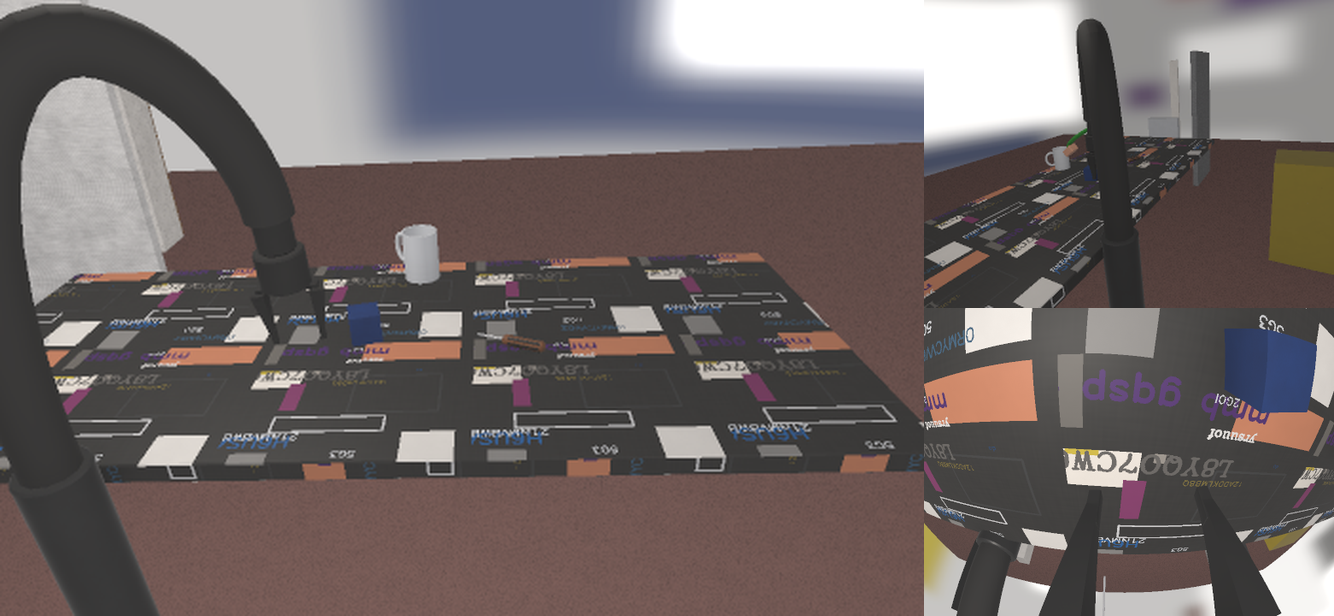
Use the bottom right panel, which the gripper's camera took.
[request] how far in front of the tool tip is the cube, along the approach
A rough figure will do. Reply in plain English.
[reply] Approx. 10 mm.
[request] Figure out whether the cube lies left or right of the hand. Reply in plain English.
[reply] I'd say right.
